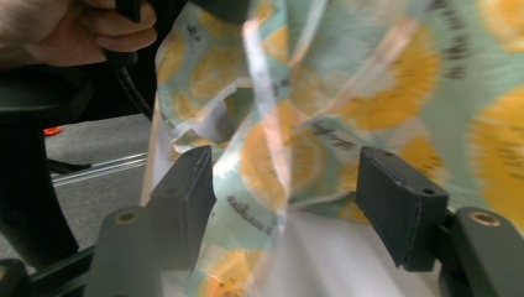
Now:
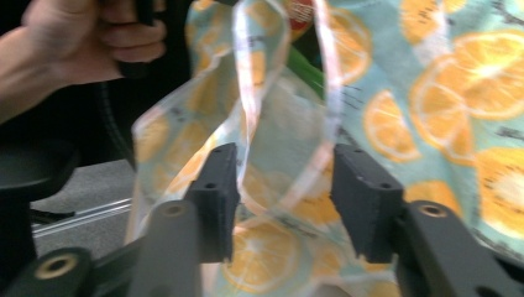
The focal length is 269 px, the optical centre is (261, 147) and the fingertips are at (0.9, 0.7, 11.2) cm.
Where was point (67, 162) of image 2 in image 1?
[76, 95]
